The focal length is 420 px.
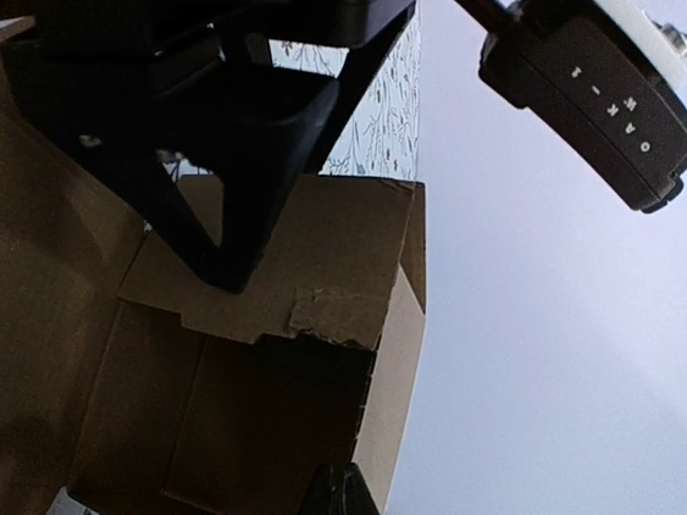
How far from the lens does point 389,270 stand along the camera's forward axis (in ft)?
0.379

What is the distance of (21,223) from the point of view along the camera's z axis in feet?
0.318

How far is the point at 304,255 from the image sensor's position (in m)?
0.124

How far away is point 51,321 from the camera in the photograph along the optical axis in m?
0.109

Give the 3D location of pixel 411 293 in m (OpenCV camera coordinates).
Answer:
(0.024, 0.013, 0.147)

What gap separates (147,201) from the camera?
0.092 m

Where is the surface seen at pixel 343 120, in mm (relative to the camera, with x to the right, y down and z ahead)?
(0, -47, 136)

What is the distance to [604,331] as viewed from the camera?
0.558m

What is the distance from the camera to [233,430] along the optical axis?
0.169 meters

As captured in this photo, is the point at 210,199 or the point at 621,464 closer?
the point at 210,199

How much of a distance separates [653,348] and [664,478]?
25.6cm

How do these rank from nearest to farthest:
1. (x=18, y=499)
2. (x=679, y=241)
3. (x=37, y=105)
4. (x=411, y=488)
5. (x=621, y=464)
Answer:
(x=37, y=105)
(x=18, y=499)
(x=679, y=241)
(x=621, y=464)
(x=411, y=488)

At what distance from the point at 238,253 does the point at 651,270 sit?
0.662m

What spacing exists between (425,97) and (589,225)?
333mm

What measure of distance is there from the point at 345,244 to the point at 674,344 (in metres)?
0.674

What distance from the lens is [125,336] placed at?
0.458 ft

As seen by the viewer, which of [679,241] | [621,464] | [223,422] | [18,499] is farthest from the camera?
[621,464]

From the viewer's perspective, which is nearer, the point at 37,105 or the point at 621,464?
the point at 37,105

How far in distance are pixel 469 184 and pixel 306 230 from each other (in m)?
0.550

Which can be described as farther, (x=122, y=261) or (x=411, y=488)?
(x=411, y=488)

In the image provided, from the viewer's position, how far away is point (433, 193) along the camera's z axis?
0.646 meters

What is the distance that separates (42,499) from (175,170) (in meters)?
0.138

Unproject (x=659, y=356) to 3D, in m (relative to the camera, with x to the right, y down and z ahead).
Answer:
(0.509, 0.156, 0.523)
